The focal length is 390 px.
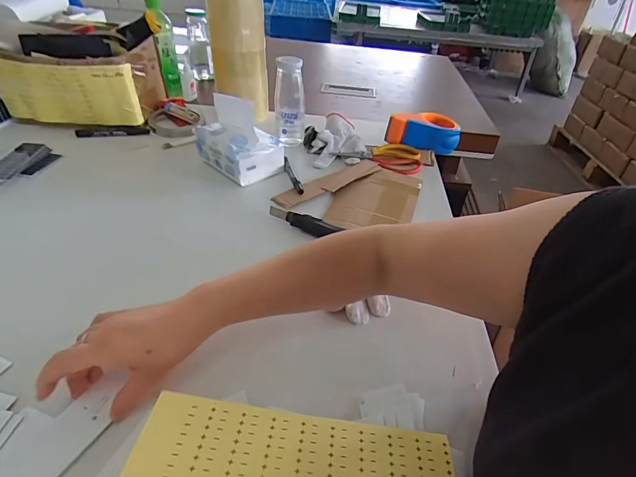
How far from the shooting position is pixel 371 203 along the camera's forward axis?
2.177ft

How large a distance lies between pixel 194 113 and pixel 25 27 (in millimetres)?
309

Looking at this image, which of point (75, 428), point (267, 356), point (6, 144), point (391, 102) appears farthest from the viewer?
point (391, 102)

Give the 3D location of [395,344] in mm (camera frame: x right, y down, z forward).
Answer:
(92, 125, 447)

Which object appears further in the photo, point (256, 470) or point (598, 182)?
point (598, 182)

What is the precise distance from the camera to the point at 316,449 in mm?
307

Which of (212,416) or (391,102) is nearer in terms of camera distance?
(212,416)

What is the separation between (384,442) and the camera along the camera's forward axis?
0.321m

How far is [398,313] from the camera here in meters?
0.476

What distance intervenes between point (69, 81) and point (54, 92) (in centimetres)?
3.5

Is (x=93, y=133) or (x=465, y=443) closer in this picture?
(x=465, y=443)

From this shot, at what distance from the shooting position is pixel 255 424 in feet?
1.044

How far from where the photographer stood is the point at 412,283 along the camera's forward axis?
0.392 m

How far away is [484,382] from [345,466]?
19.0cm

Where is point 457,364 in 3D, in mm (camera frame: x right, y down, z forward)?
(159, 142, 422)

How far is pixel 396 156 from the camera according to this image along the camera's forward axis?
2.591 feet

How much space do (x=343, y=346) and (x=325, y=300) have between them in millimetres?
70

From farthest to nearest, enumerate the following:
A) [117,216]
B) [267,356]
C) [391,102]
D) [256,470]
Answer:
[391,102]
[117,216]
[267,356]
[256,470]

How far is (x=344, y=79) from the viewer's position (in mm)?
1214

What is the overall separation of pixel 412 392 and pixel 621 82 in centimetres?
246.9

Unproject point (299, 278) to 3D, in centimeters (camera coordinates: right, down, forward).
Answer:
(-1.7, 4.1, 39.7)

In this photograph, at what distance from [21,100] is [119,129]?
0.166 m

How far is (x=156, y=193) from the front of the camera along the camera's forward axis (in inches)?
27.42
